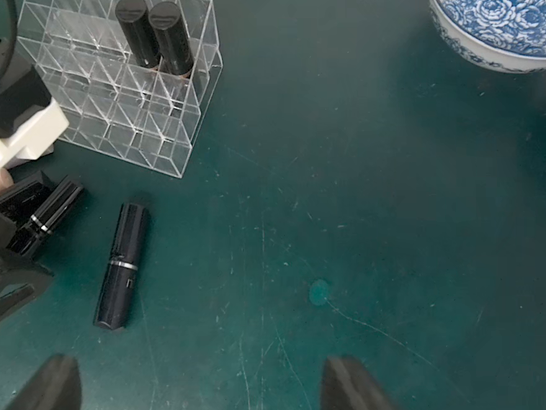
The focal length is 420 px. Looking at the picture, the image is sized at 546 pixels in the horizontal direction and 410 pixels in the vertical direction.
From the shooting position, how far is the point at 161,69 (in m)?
0.28

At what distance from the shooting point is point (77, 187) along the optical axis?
0.29 m

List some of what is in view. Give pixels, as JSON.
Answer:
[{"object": "clear organizer", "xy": [158, 141]}]

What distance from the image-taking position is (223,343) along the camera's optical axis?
0.28 meters

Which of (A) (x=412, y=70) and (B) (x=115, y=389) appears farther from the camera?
(A) (x=412, y=70)

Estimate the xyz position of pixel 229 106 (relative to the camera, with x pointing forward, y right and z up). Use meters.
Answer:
(0.324, -0.035, 0.073)

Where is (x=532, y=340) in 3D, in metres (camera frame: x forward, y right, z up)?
(0.289, 0.144, -0.070)

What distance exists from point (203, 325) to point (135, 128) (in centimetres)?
14.6

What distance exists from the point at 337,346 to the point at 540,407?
0.11m

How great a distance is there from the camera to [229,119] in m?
0.32

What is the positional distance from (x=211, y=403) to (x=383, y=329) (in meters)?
0.11

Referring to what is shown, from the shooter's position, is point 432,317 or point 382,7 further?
point 382,7

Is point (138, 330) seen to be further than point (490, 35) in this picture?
No

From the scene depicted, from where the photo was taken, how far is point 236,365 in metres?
0.28

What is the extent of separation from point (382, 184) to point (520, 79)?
0.418 ft

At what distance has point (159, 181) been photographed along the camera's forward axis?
1.006ft

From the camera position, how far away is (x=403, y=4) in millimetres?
352

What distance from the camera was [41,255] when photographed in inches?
11.36
